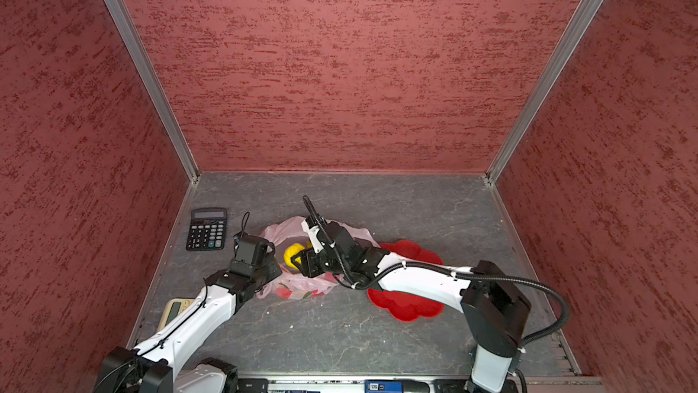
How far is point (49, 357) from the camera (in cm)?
63.1
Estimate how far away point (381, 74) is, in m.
0.945
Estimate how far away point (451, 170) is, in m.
1.273
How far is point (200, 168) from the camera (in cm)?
126.8
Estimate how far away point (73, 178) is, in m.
0.686
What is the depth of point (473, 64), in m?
0.931
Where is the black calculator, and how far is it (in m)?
(207, 230), 1.037 m
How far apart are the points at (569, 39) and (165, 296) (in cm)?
134.4
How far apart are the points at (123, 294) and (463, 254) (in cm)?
101.3
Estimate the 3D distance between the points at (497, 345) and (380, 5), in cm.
80.4
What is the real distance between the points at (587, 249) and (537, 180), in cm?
27.9
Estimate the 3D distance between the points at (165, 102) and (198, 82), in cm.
14.2
